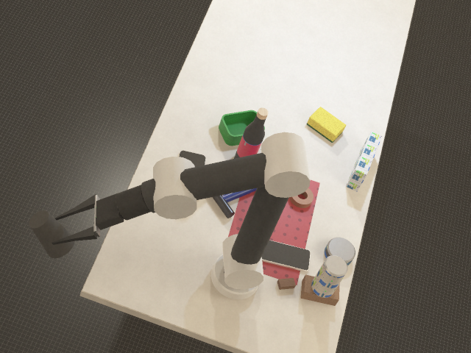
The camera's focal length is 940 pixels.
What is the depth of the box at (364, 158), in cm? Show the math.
Physical size ≈ 19.4 cm
Edge pixels: (352, 189), (375, 133)
Apparent size = √((375 - 352)² + (189 - 133)²) = 61 px
Depth = focal length × physical size / apparent size = 940 × 19.4 / 61 = 299.0 cm
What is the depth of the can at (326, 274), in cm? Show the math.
Physical size ≈ 6.4 cm
Edge pixels: (319, 270), (339, 283)
Apparent size = √((339 - 319)² + (283 - 270)²) = 24 px
Depth = focal length × physical size / apparent size = 940 × 6.4 / 24 = 250.7 cm
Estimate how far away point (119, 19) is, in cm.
399.7
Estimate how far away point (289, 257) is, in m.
2.64
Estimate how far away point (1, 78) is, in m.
3.65
